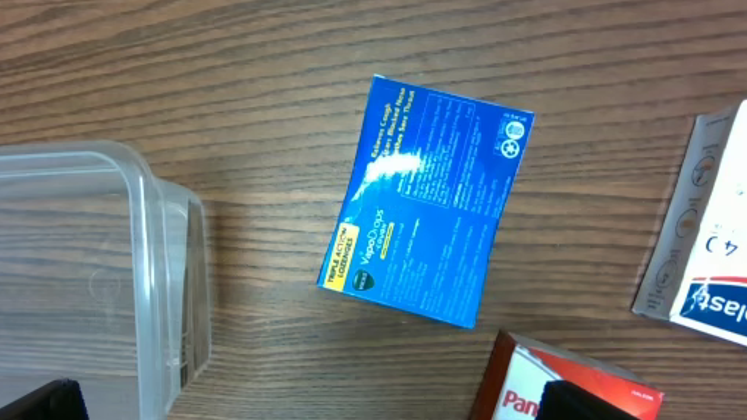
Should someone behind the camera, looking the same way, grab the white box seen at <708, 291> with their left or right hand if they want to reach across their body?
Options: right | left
left
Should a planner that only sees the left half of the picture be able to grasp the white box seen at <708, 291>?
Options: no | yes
no
